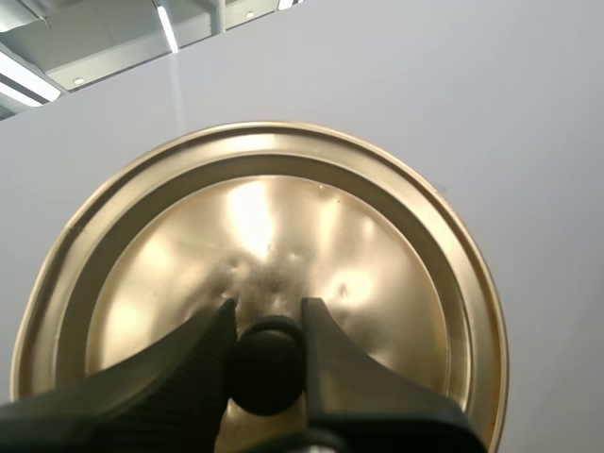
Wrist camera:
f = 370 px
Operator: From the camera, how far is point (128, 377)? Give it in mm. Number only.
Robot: 72
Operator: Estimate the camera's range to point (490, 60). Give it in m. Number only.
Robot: 0.386
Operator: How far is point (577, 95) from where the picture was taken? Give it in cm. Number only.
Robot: 39.6
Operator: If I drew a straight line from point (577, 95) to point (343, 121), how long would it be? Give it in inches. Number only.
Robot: 10.3
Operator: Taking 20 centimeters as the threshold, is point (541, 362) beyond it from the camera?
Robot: yes
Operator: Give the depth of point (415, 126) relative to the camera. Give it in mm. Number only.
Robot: 376
